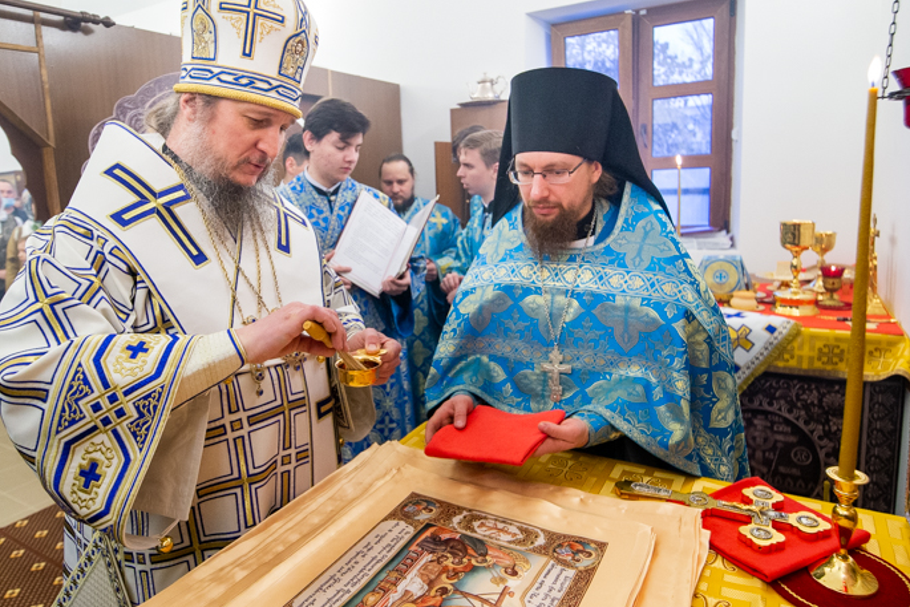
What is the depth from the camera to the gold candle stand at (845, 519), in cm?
102.6
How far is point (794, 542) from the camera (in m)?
1.108
